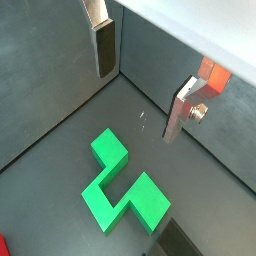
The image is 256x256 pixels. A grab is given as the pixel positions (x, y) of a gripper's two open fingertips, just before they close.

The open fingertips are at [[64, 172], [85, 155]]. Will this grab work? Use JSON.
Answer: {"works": false, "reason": "misses"}

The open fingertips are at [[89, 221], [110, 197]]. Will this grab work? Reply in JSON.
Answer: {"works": true}

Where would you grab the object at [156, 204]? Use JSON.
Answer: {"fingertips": [[88, 223], [111, 196]]}

